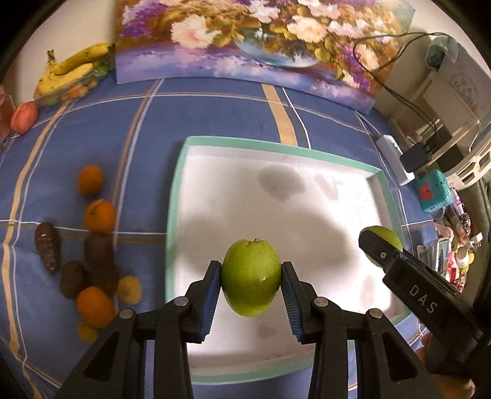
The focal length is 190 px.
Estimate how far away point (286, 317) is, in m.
0.159
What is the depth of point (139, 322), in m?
0.061
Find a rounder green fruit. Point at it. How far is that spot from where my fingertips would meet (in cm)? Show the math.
Where the fingertips would meet: at (247, 264), depth ~ 13.1 cm
Rounder green fruit: at (251, 266), depth ~ 9.6 cm
Forward = object depth - fingertip depth = 9.6 - 13.1 = -3.5 cm
Right of the fingertips ~ 0.2 cm
Down from the fingertips ~ -0.8 cm
Total distance = sqrt(forward**2 + right**2 + down**2) = sqrt((-3.5)**2 + 0.2**2 + (-0.8)**2) = 3.6 cm
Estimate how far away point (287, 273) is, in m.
0.097
